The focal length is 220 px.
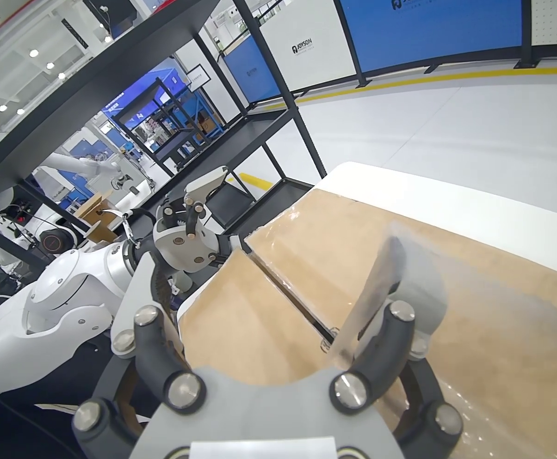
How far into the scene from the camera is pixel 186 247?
0.831 feet

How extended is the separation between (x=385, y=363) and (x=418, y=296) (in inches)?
1.05

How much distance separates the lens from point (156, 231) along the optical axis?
24.1cm

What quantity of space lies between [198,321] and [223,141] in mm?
733

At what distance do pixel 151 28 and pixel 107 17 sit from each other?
3.355 meters

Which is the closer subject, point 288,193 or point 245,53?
point 288,193

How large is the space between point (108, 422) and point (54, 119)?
64.1 cm

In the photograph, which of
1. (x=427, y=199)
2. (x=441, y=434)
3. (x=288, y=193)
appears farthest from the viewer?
(x=288, y=193)

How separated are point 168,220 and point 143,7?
150.93 inches

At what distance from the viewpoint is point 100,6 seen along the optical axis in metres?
2.324

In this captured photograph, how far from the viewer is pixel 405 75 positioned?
2.122 m

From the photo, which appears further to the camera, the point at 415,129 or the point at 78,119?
the point at 415,129

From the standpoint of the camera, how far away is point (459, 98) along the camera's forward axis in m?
1.497

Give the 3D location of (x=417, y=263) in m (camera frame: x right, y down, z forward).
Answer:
(0.051, 0.013, 0.082)

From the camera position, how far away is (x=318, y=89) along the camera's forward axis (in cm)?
313.0

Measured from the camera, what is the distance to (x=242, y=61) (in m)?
3.208

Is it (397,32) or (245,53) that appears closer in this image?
(397,32)

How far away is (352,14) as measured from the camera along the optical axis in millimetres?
1949

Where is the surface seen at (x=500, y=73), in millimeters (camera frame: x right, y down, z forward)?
(1597, -1118, 1437)

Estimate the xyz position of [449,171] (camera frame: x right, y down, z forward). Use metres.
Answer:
(0.917, -0.303, 1.166)

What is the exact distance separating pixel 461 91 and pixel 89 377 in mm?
2475

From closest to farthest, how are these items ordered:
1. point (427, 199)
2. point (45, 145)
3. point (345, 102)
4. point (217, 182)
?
point (217, 182)
point (427, 199)
point (45, 145)
point (345, 102)

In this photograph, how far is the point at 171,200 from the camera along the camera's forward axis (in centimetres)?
23.6
